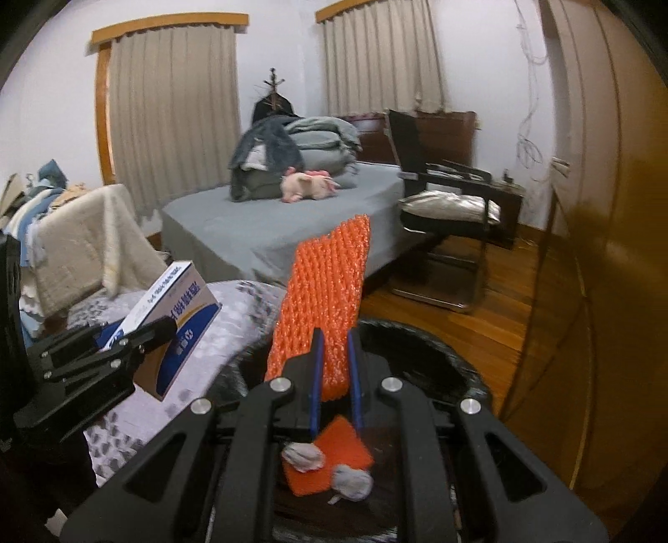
What's the camera's distance to the bin at pixel (459, 368), in m? 0.28 metres
How far off is point (187, 227) from whoever took this picture, in m? 1.22 metres
Estimate the extra distance from the camera to point (496, 139) compared with point (382, 237). [m] 0.40 metres
Depth-wise, point (349, 100) or point (431, 72): which comes first? Point (431, 72)
Estimate how far from the lens point (442, 409) is. [m] 0.07 metres
What's the camera's distance to point (204, 232), in m? 1.05 metres
Based on this photo, what's the distance between the bin at pixel (459, 368) and point (187, 227), in m? 1.40 metres
Give an estimate of the distance between point (204, 232) and point (349, 100). [m] 2.30 metres
